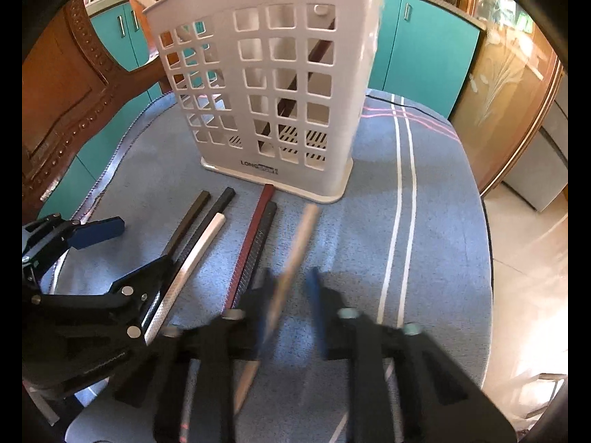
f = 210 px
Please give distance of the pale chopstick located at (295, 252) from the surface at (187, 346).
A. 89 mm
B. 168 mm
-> A
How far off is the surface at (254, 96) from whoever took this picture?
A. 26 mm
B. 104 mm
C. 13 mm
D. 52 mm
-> B
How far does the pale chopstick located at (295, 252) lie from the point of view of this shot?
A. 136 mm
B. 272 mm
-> A
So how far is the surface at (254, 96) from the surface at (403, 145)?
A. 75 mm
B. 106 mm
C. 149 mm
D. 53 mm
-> C
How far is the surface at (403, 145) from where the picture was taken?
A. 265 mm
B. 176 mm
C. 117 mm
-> B
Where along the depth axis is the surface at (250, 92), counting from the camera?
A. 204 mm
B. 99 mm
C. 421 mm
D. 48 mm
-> B
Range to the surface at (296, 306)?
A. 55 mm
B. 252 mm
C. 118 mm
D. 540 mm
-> C
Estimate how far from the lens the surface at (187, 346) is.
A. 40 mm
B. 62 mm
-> B
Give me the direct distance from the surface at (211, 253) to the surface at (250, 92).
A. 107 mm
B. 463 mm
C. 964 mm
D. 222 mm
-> A
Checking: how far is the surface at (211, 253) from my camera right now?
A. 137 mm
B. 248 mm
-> A
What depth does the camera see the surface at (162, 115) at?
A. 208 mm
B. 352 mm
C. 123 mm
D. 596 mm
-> A
